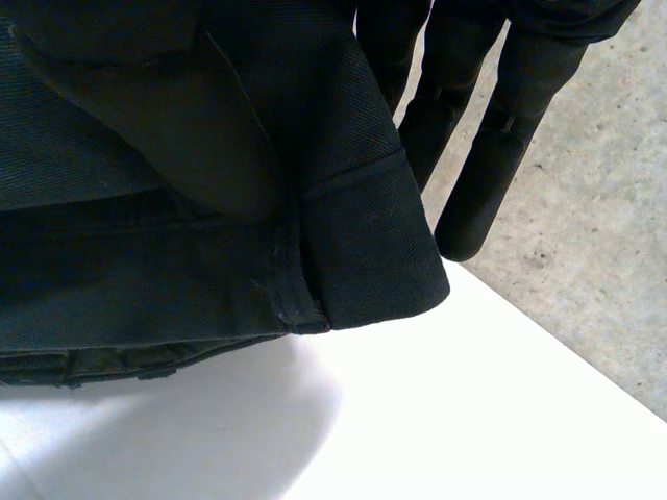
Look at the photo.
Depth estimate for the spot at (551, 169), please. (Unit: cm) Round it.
53 centimetres

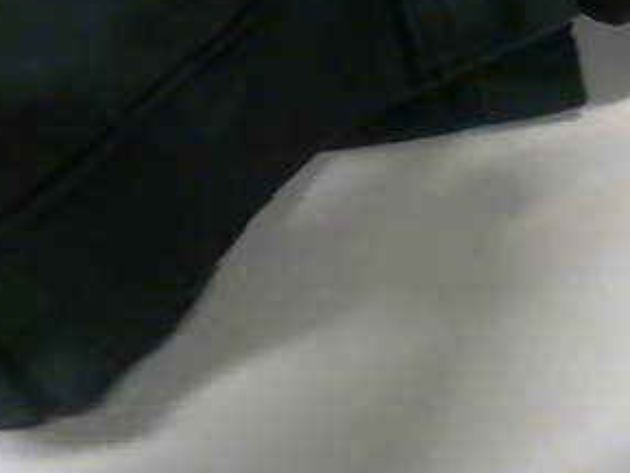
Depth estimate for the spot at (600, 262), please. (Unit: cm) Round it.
23 centimetres

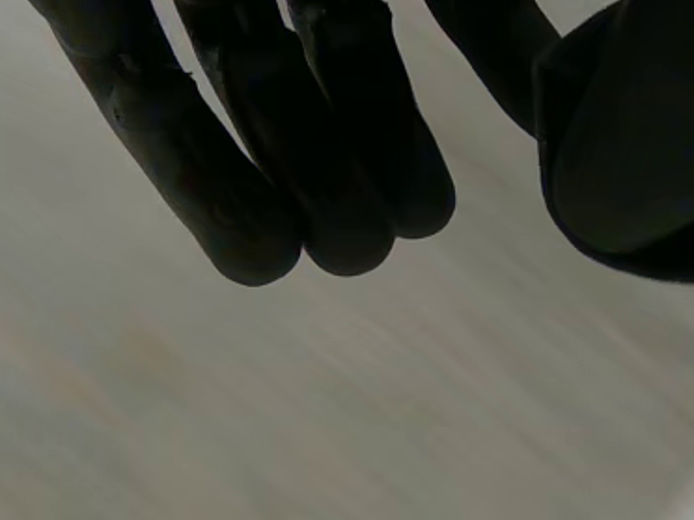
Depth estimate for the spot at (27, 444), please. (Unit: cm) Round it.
54 centimetres

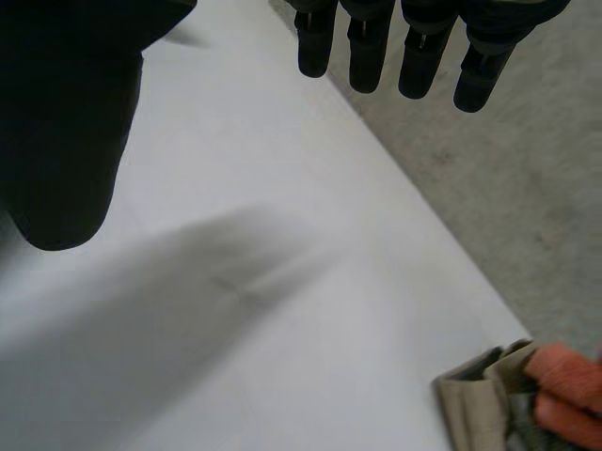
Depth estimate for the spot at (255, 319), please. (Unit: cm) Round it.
27 centimetres

